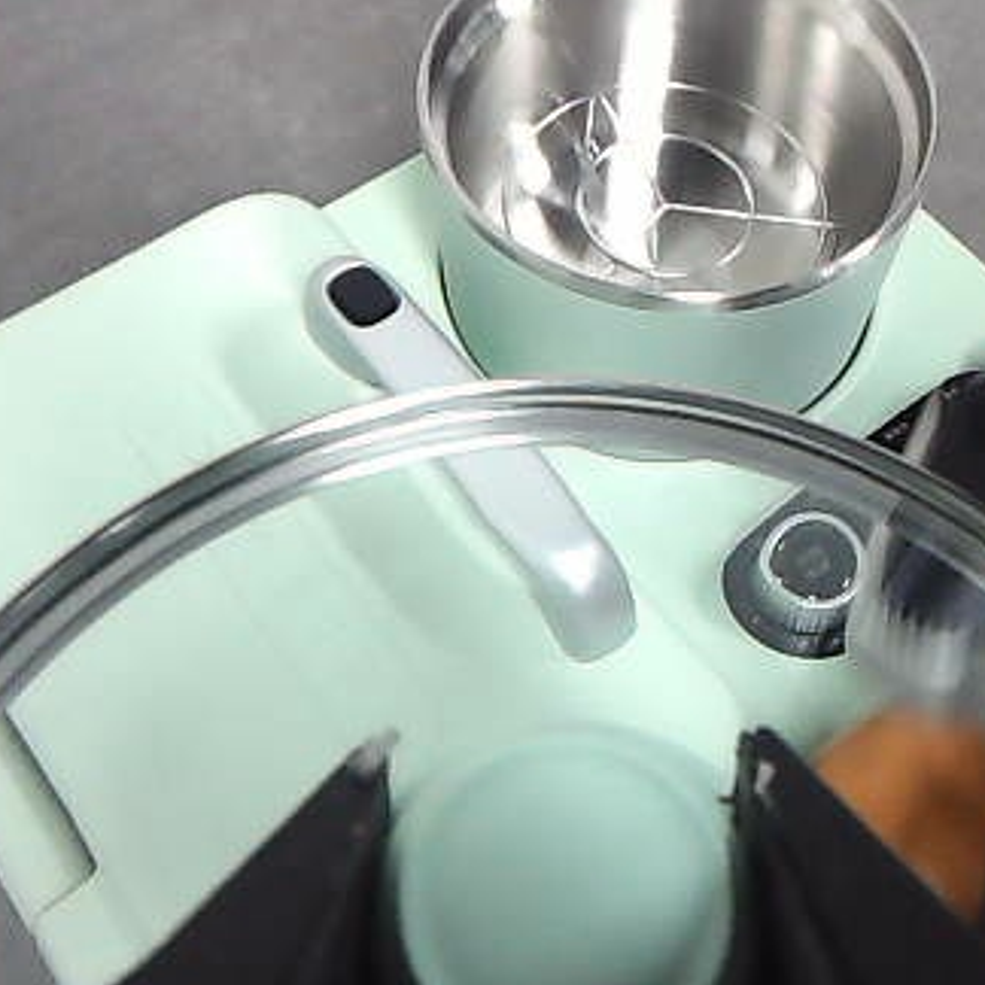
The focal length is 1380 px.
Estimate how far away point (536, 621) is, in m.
0.390
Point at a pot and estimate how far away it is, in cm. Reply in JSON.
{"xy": [679, 150], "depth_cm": 47.5}
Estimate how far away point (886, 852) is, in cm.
9.7
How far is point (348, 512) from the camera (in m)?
0.406
